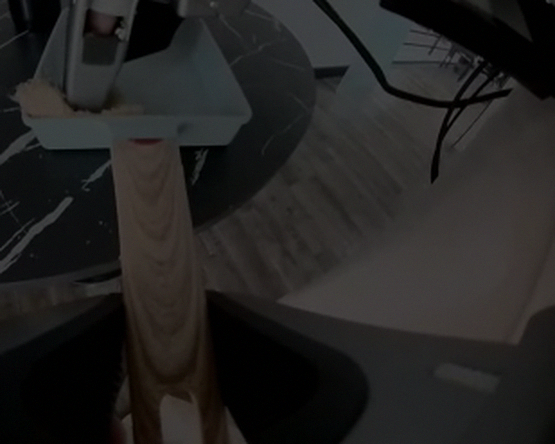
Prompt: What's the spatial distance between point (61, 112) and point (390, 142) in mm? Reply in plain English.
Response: 1761 mm

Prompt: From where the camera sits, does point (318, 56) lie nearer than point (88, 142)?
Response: Nope

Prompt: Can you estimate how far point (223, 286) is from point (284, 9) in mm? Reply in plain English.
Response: Around 1258 mm, point to point.

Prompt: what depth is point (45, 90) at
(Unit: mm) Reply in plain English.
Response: Estimated at 112 mm.

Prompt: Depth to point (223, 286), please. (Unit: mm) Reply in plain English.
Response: It's about 837 mm away.

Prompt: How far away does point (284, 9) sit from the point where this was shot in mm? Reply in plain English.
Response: Roughly 1114 mm.

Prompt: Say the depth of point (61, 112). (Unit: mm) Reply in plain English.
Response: Looks like 120 mm.

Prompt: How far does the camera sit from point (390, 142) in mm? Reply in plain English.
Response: Approximately 1638 mm.

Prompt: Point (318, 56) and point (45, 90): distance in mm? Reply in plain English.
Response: Just about 1742 mm.

